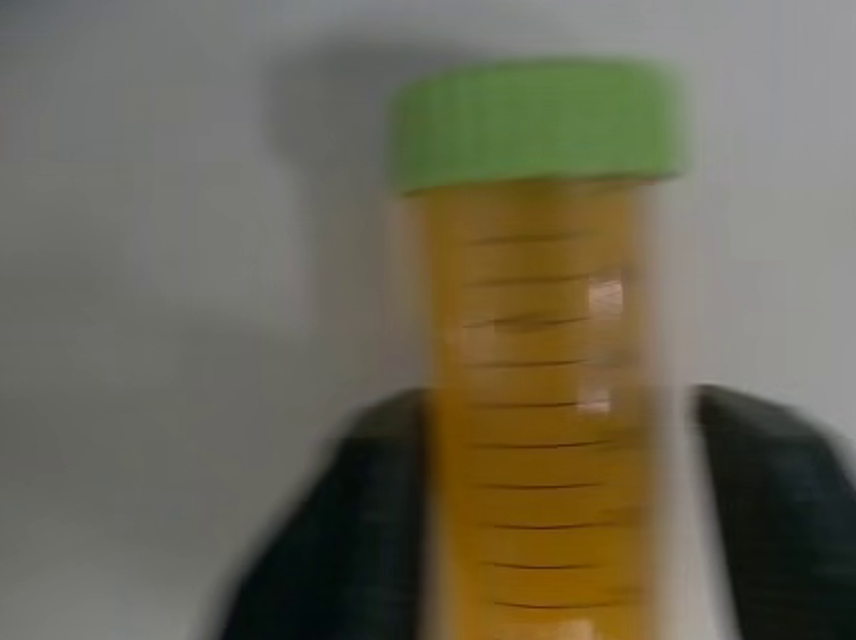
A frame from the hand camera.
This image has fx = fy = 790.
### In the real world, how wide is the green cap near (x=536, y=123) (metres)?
0.012

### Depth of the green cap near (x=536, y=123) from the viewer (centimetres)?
8.4

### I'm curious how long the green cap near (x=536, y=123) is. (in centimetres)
3.5

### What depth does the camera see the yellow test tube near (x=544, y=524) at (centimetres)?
9.4

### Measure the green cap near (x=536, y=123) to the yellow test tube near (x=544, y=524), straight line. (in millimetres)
47

